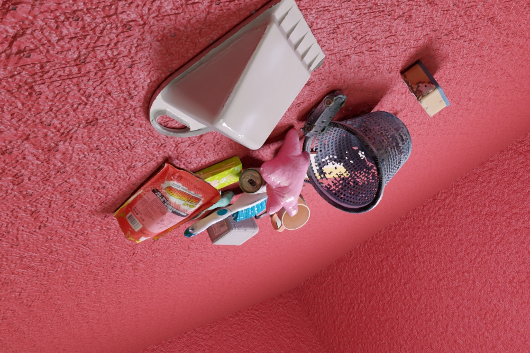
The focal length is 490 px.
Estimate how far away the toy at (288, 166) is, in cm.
104.8
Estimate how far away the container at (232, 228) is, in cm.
130.6
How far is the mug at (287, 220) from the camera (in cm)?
144.8
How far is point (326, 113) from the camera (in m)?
1.00
